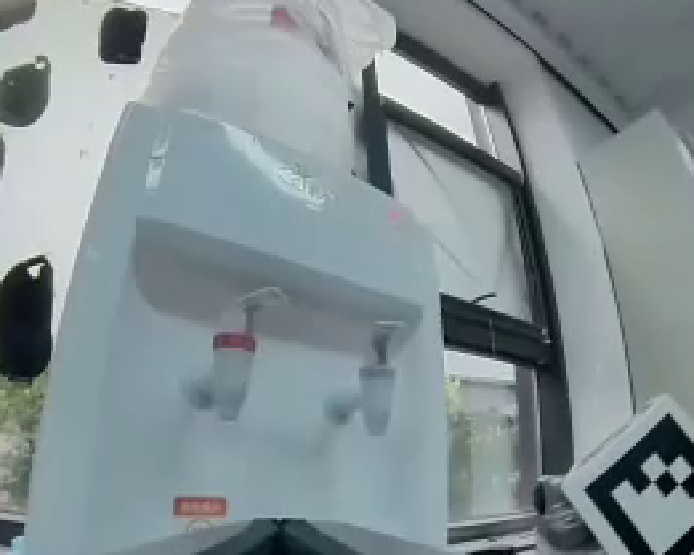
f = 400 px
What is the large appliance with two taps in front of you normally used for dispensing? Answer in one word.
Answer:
Water
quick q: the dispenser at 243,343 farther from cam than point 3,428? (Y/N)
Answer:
N
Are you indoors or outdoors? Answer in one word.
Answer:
Indoors
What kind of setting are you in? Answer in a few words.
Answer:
Indoors, near a window
